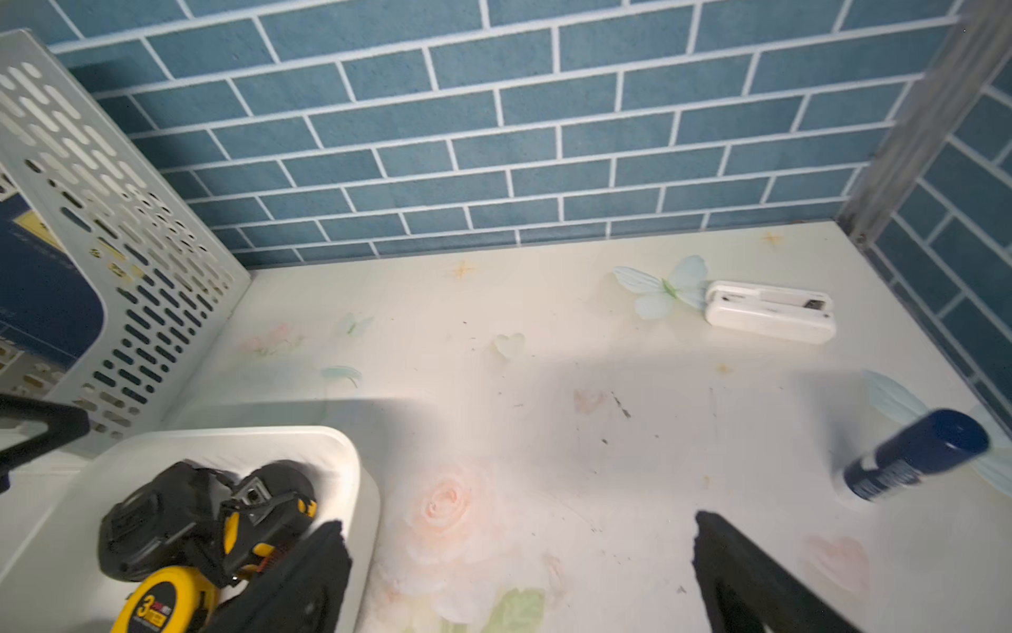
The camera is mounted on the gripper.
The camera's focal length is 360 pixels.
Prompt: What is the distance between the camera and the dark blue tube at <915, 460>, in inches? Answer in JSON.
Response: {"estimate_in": 8.2}

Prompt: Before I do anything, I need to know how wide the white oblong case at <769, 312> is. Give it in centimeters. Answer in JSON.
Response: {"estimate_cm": 4.6}

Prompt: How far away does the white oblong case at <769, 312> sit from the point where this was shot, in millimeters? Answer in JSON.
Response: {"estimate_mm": 335}

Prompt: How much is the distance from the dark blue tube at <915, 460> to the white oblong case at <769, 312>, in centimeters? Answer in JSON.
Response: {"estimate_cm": 15.3}

